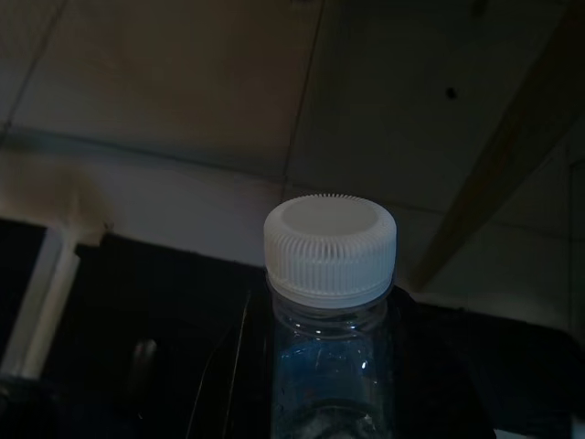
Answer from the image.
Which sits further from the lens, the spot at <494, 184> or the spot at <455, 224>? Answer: the spot at <455, 224>
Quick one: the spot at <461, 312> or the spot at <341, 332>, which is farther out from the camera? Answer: the spot at <461, 312>
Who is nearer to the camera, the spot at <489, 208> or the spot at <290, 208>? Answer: the spot at <290, 208>
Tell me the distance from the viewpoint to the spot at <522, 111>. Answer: approximately 27.6 cm
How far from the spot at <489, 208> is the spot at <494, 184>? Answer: approximately 3.6 cm
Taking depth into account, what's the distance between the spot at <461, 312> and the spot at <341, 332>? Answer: approximately 57.7 cm
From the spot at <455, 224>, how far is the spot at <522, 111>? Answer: approximately 16.8 cm
